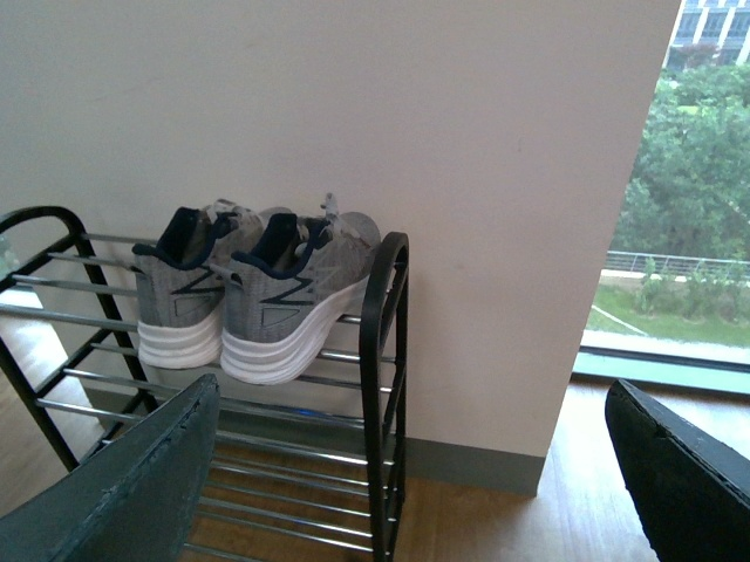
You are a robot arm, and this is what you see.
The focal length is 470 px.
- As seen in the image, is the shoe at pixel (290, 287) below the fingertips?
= no
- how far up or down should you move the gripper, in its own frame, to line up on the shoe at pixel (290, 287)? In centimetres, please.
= 12.1 down
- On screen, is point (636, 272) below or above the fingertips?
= above
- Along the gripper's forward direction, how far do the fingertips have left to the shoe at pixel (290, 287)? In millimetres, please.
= 252
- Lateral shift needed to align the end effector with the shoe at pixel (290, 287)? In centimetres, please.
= 7.8 to the left
